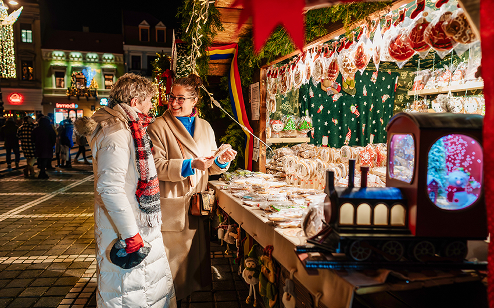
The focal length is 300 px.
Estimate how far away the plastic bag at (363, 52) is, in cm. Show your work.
Edges: (365, 25), (361, 74)
Physical size ≈ 41.6 cm
Size in the image = √((365 - 361)² + (74 - 25)²) = 49 px
Depth = focal length × physical size / size in the image = 300 × 41.6 / 49 = 254.7 cm
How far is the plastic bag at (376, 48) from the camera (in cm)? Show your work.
Edges: (379, 20), (375, 65)
Physical size ≈ 35.2 cm
Size in the image = √((379 - 375)² + (65 - 20)²) = 45 px
Depth = focal length × physical size / size in the image = 300 × 35.2 / 45 = 234.7 cm
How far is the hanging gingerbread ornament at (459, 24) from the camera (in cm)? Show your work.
Edges: (453, 11), (469, 43)
Physical size ≈ 17.3 cm
Size in the image = √((469 - 453)² + (43 - 11)²) = 36 px
Depth = focal length × physical size / size in the image = 300 × 17.3 / 36 = 144.2 cm
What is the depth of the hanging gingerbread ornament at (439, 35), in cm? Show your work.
Edges: (442, 5), (442, 58)
Physical size ≈ 29.4 cm
Size in the image = 58 - 5 = 53 px
Depth = focal length × physical size / size in the image = 300 × 29.4 / 53 = 166.4 cm
